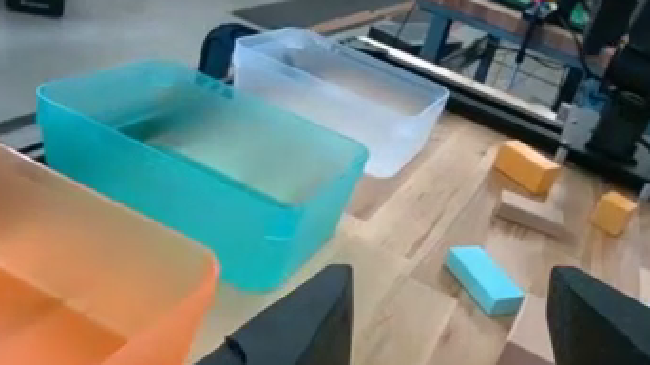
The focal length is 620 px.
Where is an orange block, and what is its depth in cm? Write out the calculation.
Position in the image: (521, 162)
Opposite edges: (498, 150), (552, 182)
Size in pixels = √((552 - 498)² + (182 - 150)²) = 63 px
Actual size ≈ 6.6 cm
Depth = focal length × actual size / size in pixels = 620 × 6.6 / 63 = 65.0 cm
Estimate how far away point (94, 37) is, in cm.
303.6
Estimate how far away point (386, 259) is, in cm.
43.9
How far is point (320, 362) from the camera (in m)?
0.079
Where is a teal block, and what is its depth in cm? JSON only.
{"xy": [497, 295], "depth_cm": 41.7}
